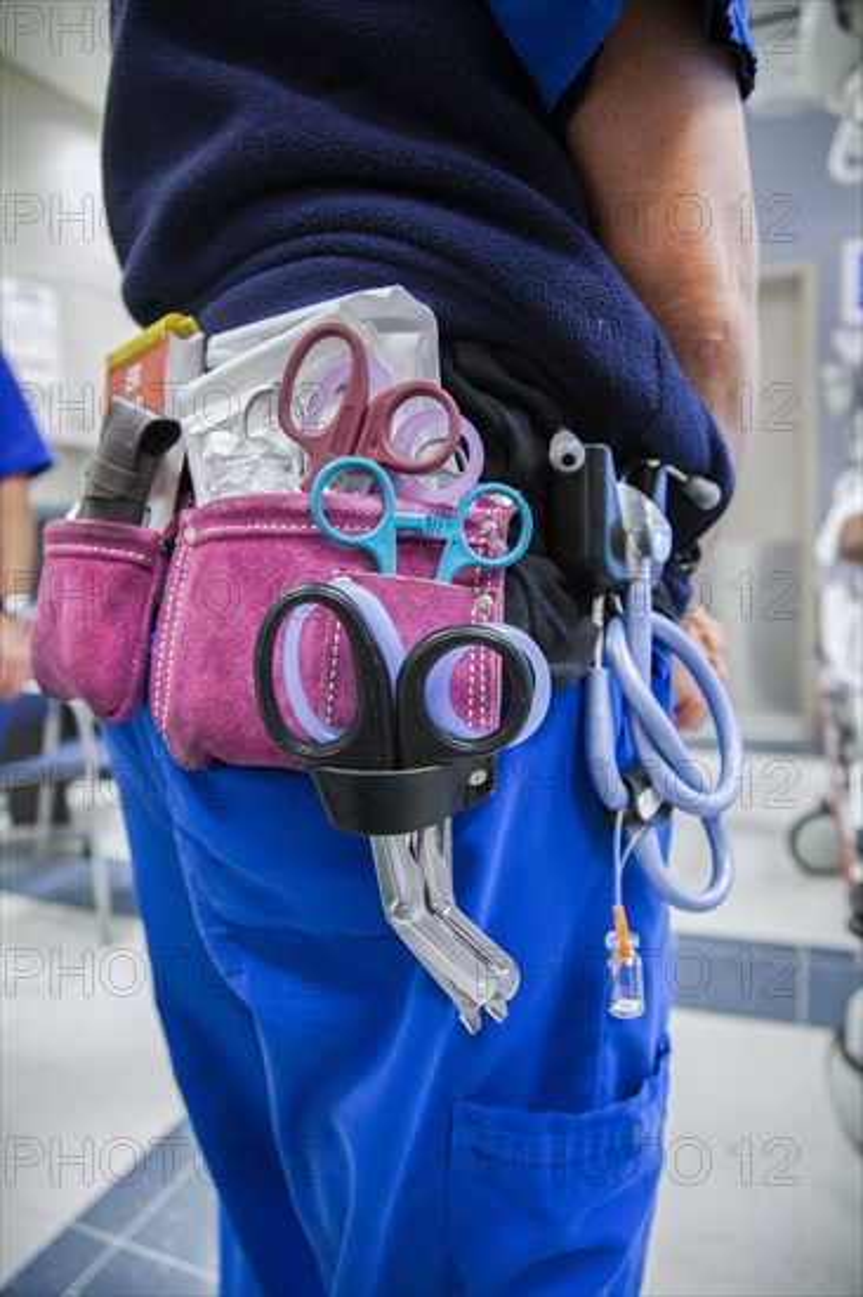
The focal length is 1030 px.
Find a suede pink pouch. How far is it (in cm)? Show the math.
Pixel: (246, 590)
Opposite edges: (156, 652), (501, 576)
Span in pixels = √((501 - 156)² + (652 - 576)²) = 353 px
Physical span ≈ 13.9 cm
Depth = focal length × physical span / span in pixels = 1030 × 13.9 / 353 = 40.6 cm
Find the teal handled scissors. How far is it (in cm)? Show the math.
Pixel: (420, 524)
Opposite edges: (312, 503), (529, 543)
Span in pixels = √((529 - 312)² + (543 - 503)²) = 221 px
Physical span ≈ 8.4 cm
Depth = focal length × physical span / span in pixels = 1030 × 8.4 / 221 = 39.1 cm
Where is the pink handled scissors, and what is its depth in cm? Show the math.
Pixel: (361, 413)
Opposite edges: (284, 378), (451, 453)
Span in pixels = √((451 - 284)² + (453 - 378)²) = 183 px
Physical span ≈ 7.2 cm
Depth = focal length × physical span / span in pixels = 1030 × 7.2 / 183 = 40.5 cm
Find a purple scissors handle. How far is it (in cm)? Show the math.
Pixel: (394, 666)
Opposite edges: (284, 654), (550, 689)
Span in pixels = √((550 - 284)² + (689 - 654)²) = 268 px
Physical span ≈ 9.8 cm
Depth = focal length × physical span / span in pixels = 1030 × 9.8 / 268 = 37.7 cm
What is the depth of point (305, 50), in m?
0.456
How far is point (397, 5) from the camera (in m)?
0.432
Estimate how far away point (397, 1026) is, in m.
0.435
